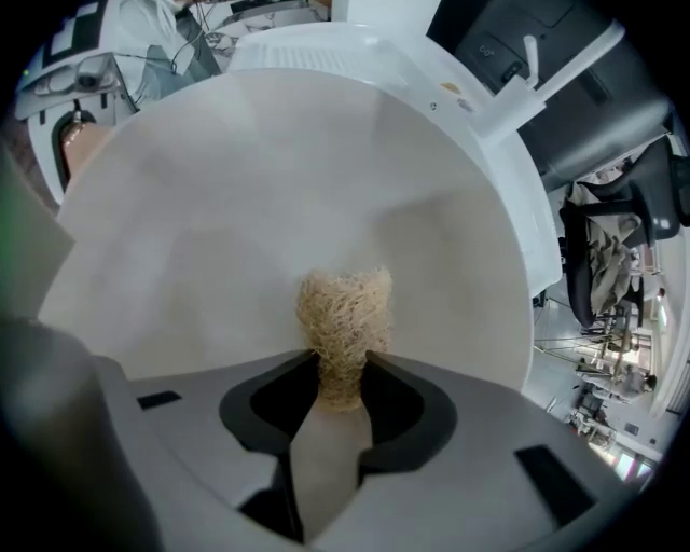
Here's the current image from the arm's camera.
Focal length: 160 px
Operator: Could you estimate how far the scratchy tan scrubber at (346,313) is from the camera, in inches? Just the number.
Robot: 3.5
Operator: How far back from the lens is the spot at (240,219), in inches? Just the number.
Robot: 5.0
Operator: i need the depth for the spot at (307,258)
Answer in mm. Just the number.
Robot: 131
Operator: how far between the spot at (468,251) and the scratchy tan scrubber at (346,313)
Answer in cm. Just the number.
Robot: 14.4
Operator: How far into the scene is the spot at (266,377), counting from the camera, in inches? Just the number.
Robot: 2.4
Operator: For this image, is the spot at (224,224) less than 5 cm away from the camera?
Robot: no
